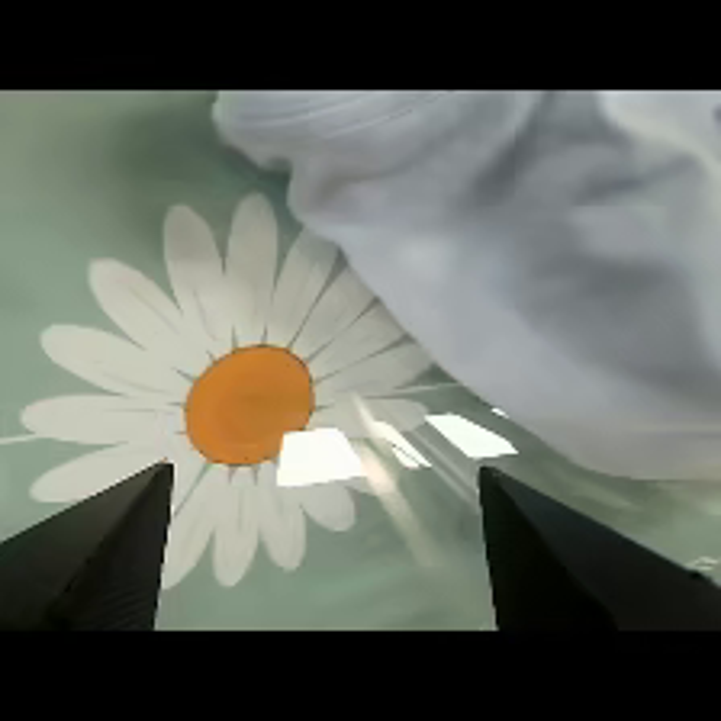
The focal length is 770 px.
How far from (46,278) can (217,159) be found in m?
0.051

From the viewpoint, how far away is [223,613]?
0.252m

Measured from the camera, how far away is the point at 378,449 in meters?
0.253

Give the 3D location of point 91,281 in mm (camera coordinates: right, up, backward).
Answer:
(-61, 23, -192)

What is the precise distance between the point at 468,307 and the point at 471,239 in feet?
0.072

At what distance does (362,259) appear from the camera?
0.734 ft

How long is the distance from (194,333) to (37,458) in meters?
0.053

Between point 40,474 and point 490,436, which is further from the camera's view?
point 490,436

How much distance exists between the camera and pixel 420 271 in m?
0.234

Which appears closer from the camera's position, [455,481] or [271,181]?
[271,181]

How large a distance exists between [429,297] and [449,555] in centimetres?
10.5

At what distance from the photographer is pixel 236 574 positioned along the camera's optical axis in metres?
0.248

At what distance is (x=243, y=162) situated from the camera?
0.198 metres

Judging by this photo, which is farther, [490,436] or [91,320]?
[490,436]

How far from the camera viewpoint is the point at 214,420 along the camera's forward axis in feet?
0.729

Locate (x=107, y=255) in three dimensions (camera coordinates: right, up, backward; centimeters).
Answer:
(-5.7, 2.9, -19.2)

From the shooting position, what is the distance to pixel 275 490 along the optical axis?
24.1cm

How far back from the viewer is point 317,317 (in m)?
0.224

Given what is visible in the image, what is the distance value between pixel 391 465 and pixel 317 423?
3.5 centimetres

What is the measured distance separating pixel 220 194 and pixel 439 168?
6.6cm

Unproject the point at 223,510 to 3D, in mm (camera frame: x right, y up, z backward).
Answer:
(-34, -42, -236)
